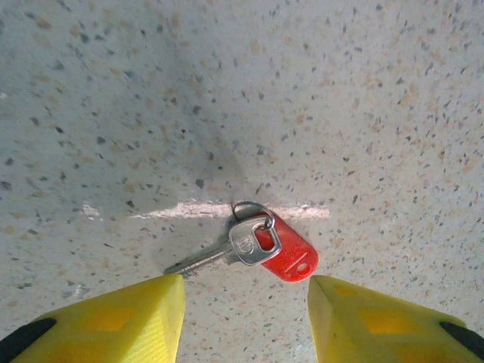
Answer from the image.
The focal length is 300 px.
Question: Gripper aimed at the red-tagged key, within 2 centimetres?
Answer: No

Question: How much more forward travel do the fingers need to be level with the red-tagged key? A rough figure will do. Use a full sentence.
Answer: Moving straight along its axis, the tool tip reaches the level of the red-tagged key after 4 centimetres.

